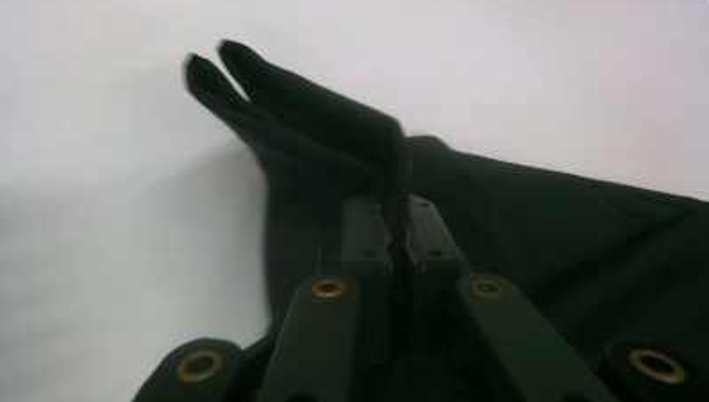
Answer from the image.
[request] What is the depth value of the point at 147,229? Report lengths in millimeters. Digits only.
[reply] 171
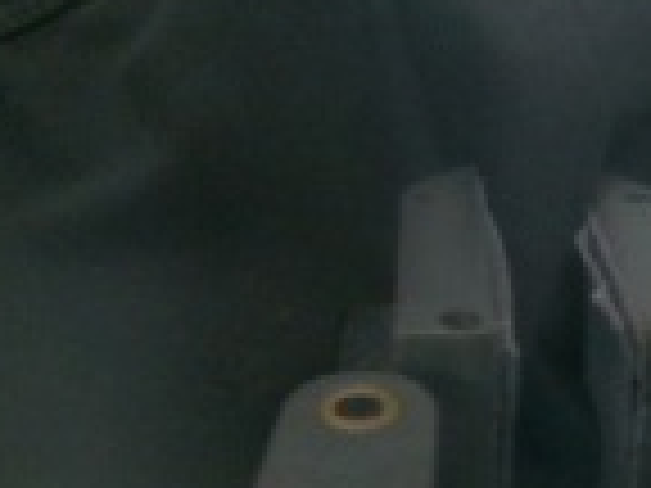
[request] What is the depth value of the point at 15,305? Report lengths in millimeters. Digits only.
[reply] 142
